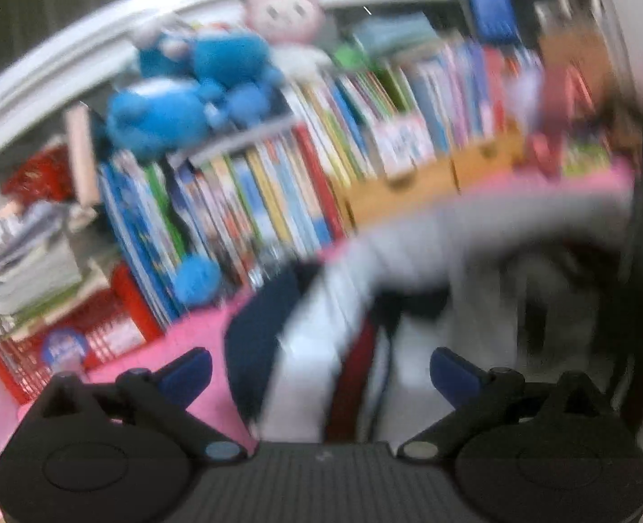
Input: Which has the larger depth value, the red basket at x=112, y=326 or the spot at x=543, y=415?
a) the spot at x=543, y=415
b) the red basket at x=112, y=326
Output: b
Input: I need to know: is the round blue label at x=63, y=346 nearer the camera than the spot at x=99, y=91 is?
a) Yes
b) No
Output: a
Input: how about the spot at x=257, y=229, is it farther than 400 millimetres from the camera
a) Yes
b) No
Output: a
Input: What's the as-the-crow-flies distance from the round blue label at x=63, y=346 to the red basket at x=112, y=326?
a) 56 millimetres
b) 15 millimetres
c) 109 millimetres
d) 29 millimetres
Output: c
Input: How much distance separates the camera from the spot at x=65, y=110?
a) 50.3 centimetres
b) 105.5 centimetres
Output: a
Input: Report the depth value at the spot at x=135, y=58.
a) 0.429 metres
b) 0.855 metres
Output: a
